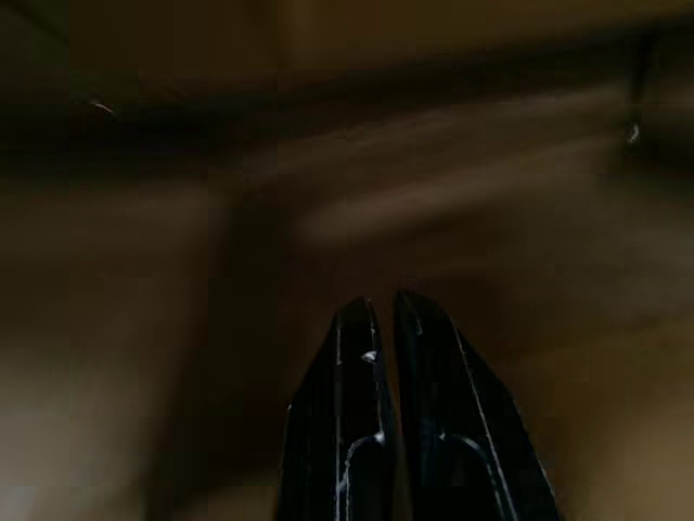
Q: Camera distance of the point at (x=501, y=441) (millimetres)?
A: 56 millimetres from the camera.
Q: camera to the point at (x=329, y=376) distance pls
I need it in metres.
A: The point at (x=329, y=376) sits about 0.066 metres away.
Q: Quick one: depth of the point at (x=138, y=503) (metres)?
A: The depth is 0.076 metres.
